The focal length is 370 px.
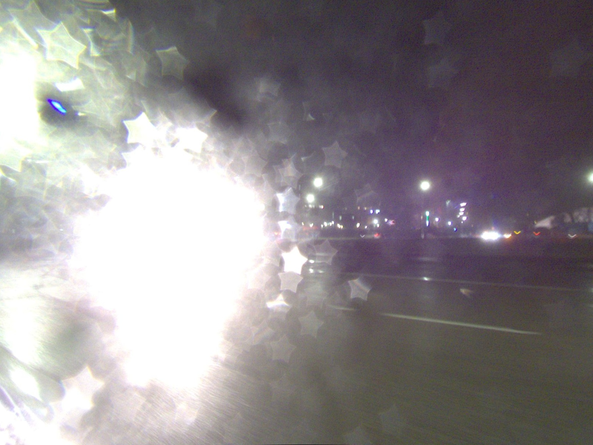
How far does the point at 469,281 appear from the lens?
370 inches

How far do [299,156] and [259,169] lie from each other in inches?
122

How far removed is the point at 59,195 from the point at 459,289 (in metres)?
37.6

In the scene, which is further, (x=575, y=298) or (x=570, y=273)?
(x=570, y=273)

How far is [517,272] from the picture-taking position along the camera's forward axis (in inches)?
441

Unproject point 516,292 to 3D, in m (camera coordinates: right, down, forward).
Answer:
(4.79, 1.47, 7.90)

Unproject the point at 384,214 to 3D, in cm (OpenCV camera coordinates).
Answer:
(1880, -162, 7806)

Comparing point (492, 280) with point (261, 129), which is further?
point (492, 280)

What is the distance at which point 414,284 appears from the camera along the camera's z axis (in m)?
9.05

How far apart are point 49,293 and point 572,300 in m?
11.5

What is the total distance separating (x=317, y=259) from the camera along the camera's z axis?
18.0 meters

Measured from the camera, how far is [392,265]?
557 inches

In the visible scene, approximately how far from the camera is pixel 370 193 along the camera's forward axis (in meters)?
78.3

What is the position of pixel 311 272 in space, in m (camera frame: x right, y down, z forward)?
(0.53, 1.63, 12.44)

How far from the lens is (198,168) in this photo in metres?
25.7

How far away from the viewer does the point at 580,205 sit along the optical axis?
227 ft

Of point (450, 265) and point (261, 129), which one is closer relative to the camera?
point (261, 129)

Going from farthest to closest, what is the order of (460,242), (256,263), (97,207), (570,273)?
(97,207) → (460,242) → (256,263) → (570,273)

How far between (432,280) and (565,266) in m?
5.55

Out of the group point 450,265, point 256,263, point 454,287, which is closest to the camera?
point 454,287

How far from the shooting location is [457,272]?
11407mm

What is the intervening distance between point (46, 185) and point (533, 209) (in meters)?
42.2

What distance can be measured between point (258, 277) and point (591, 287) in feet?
27.5
